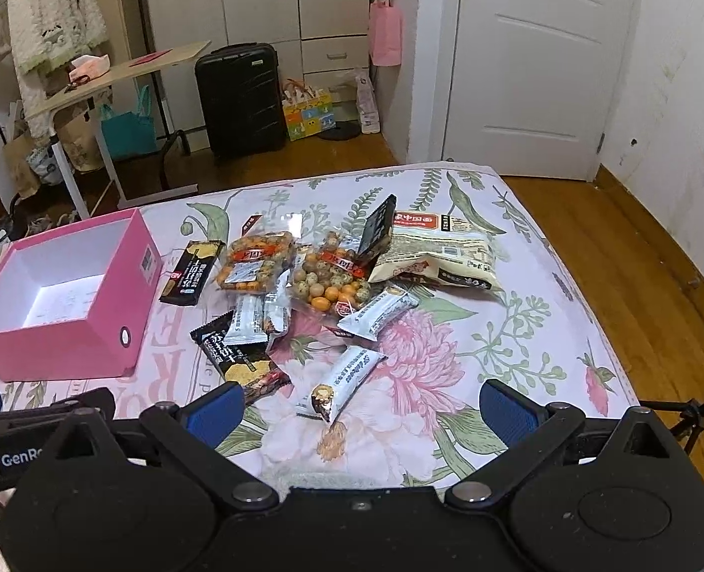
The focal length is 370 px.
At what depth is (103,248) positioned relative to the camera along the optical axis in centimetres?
48.3

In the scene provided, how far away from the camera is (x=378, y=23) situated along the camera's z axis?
3.993 ft

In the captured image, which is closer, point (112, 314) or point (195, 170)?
point (112, 314)

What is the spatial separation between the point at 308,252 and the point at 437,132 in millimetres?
1094

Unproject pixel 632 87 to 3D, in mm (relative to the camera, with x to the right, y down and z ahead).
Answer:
(1182, -863, 1084)

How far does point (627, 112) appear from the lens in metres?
1.164

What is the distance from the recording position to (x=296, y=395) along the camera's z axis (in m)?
0.368

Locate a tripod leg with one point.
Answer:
[701,403]

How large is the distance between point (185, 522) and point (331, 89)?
1.967m

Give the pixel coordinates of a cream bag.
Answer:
[436,253]

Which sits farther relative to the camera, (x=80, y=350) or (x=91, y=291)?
(x=91, y=291)

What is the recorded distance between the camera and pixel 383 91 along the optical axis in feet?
5.195

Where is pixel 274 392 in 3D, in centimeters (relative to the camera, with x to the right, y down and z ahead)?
(-7.9, 10.8, 36.8)

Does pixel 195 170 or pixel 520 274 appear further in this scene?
pixel 195 170

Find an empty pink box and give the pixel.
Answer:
[67, 348]

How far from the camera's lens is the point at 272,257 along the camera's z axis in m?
0.460

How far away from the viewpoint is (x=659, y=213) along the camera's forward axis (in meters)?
1.116

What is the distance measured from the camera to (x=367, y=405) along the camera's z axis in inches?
13.92

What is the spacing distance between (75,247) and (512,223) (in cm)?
70.0

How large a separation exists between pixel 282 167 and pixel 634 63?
5.402 ft
